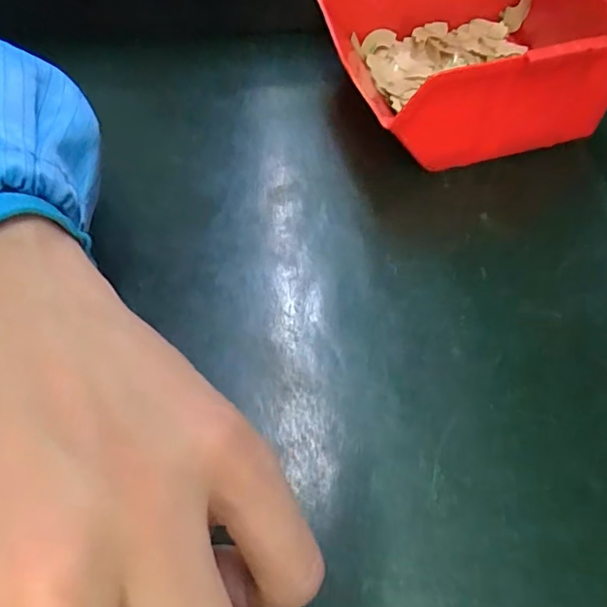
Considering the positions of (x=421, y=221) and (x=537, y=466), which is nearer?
(x=537, y=466)

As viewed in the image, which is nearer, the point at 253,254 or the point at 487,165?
the point at 253,254

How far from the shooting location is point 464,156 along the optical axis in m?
0.263

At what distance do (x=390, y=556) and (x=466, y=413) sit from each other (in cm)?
6.1

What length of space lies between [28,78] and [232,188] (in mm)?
109

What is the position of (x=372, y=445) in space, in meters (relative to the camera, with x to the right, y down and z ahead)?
(0.026, 0.054, 0.202)

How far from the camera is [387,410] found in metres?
0.210

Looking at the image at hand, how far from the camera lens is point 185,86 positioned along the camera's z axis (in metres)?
0.305

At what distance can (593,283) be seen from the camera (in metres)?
0.241

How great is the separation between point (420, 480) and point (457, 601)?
0.039 meters

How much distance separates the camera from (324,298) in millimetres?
233

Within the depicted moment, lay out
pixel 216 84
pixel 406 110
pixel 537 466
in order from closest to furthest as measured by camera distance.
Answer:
1. pixel 537 466
2. pixel 406 110
3. pixel 216 84

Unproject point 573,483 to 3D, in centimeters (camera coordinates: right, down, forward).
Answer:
(10.1, 6.7, 19.8)

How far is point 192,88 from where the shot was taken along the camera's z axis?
0.994ft

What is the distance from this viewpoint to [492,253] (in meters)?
0.250

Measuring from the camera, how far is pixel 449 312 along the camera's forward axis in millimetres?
232

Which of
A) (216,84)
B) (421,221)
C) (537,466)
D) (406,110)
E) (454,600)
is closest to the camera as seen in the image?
(454,600)

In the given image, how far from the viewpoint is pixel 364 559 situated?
18.3cm

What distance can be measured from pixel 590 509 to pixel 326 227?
16.0 centimetres

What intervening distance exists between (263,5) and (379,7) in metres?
0.066

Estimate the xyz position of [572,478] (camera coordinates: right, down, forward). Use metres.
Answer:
(0.101, 0.065, 0.199)

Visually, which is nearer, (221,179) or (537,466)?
(537,466)

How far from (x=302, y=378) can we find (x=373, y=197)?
10.7 cm
